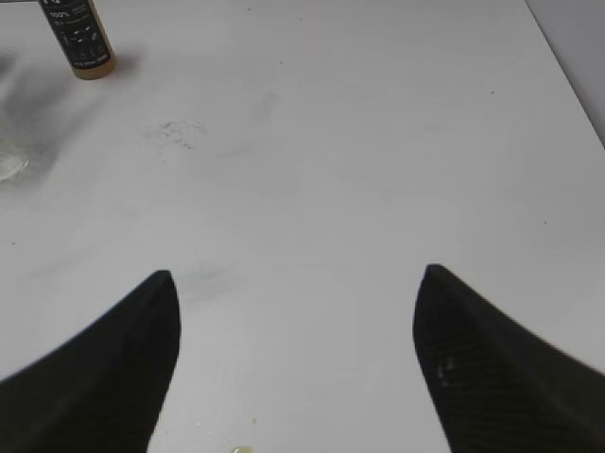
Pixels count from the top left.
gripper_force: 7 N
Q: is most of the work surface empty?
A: Yes, most of it is clear.
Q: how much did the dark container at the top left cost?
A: Can't tell from the photo.
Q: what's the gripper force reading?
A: 7 N
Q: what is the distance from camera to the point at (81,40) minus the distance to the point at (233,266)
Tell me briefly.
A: Around 11.0 cm deeper.
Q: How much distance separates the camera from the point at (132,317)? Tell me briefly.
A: Around 9.1 cm.
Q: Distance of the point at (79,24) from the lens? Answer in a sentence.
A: The point at (79,24) sits about 47.5 cm away.
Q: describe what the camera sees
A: A mostly bare light grey surface with two blurry dark gripper fingers at the bottom, a dark container with an orange-brown base at the top left, and part of a clear object at the left edge.
